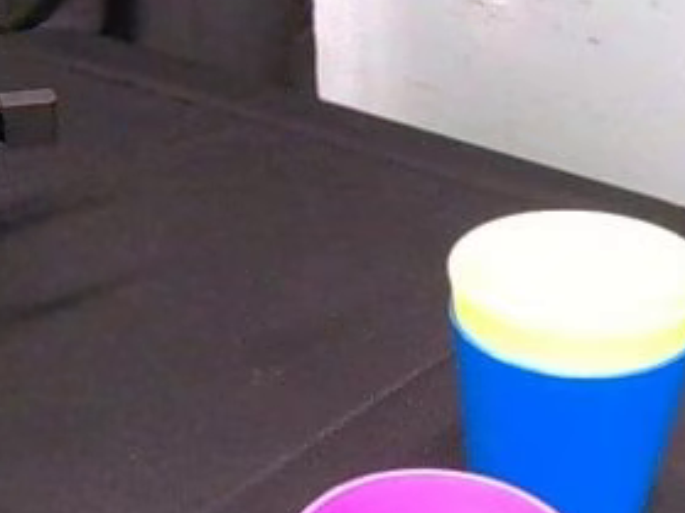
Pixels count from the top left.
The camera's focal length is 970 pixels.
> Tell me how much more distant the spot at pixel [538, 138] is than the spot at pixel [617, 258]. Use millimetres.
630 millimetres
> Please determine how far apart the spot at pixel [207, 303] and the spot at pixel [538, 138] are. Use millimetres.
521 millimetres
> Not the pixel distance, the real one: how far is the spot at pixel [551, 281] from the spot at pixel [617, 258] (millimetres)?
21 millimetres
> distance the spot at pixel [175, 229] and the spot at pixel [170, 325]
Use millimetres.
92 millimetres
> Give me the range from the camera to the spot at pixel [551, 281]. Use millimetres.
230 millimetres
